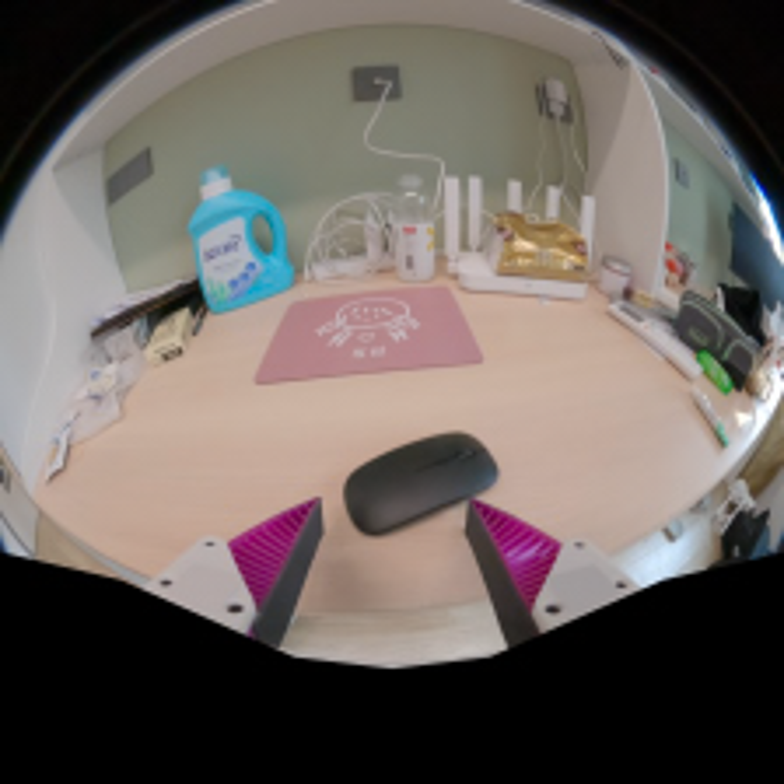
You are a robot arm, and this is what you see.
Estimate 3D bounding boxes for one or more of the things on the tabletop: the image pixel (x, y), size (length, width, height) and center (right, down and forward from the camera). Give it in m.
1. black computer mouse: [404, 484]; [0.107, 0.048, 0.022]; [0.019, 0.064, 0.209] m

